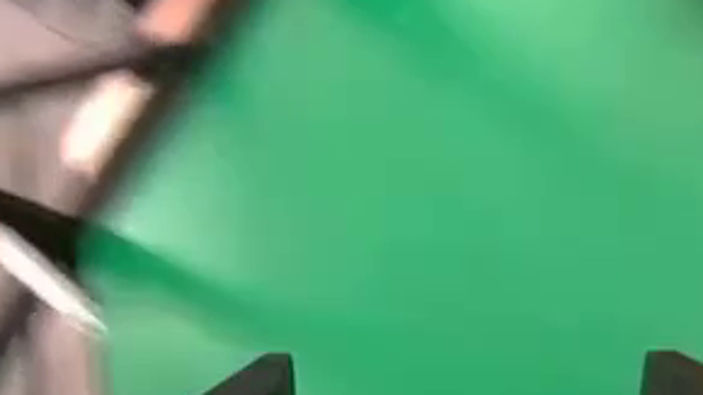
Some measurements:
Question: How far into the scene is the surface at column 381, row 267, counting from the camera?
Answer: The estimated depth of the surface at column 381, row 267 from the camera is 16.9 inches.

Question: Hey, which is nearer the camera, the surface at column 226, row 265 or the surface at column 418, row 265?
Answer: Comparing how far the surface at column 226, row 265 and the surface at column 418, row 265 are from the camera, the nearer is the surface at column 418, row 265.

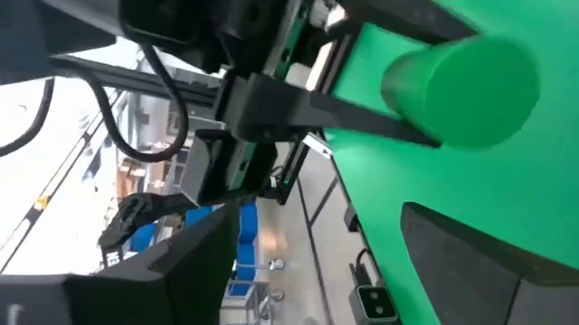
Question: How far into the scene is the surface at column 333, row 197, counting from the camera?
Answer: The estimated depth of the surface at column 333, row 197 from the camera is 87.3 inches.

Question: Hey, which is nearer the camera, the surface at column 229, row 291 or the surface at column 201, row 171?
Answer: Comparing how far the surface at column 229, row 291 and the surface at column 201, row 171 are from the camera, the nearer is the surface at column 201, row 171.

